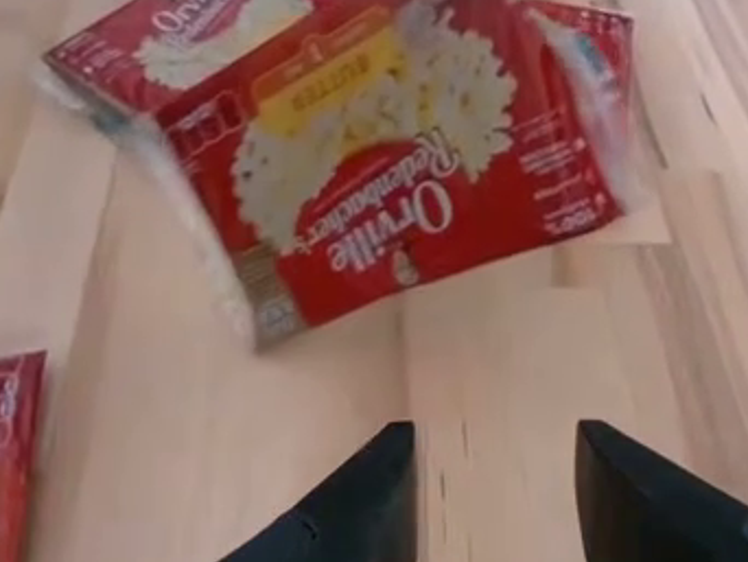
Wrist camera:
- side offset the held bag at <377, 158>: left by 3cm
